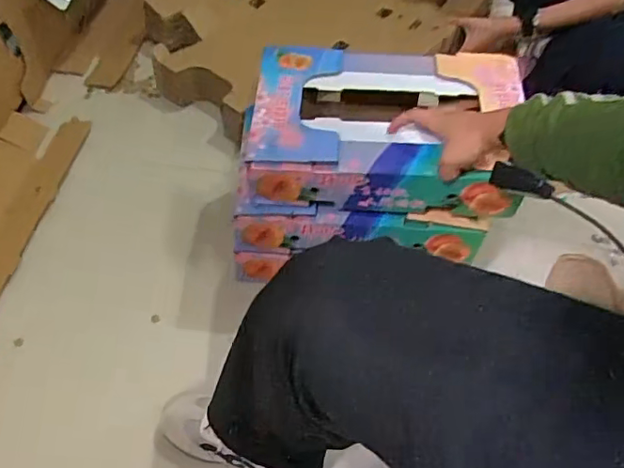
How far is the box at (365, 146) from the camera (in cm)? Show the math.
Endpoints: (255, 91), (522, 98)
Actual size ~ 42.2 cm
Size in the image = sqrt((522 - 255)**2 + (98 - 91)**2) = 267 px
Focal length ~ 550 px
Distance from the camera = focal length * actual size / size in the image = 550 * 42.2 / 267 = 86.9 cm
